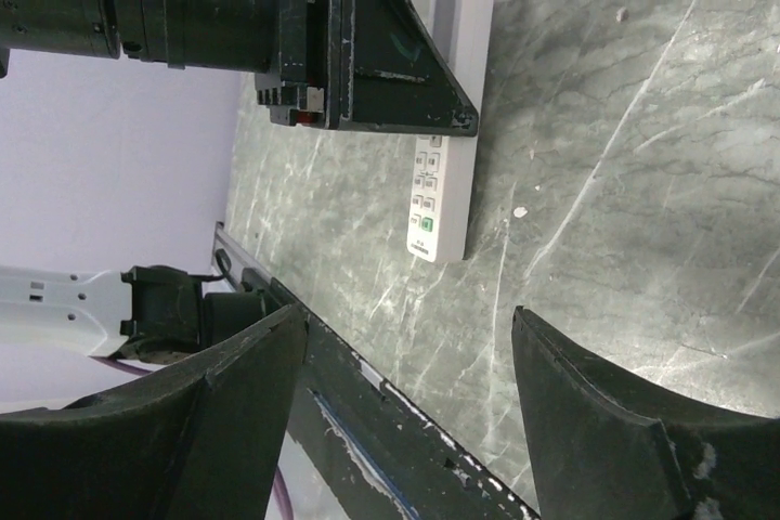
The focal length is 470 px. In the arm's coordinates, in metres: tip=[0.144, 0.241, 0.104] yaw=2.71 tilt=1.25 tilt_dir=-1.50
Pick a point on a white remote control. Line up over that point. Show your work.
White remote control: pixel (445, 154)
Where the gripper would land: (589, 315)
Gap right in the picture ≈ -0.063 m
Gap up in the picture ≈ 0.083 m
Picture right, in the arm's axes = (cos(yaw), sin(yaw)) = (cos(2.71), sin(2.71)) = (-0.908, 0.418)
Picture up, in the arm's axes = (-sin(yaw), cos(yaw)) = (-0.418, -0.908)
Move = gap right × picture right + gap up × picture up = -0.063 × (-0.908, 0.418) + 0.083 × (-0.418, -0.908) = (0.023, -0.102) m
Target = tip + move = (0.144, 0.241) + (0.023, -0.102) = (0.167, 0.139) m
Length of the move = √(0.023² + (-0.102)²) = 0.105 m
Lined up before moving (within 0.02 m)? 0.105 ≥ 0.02, so no
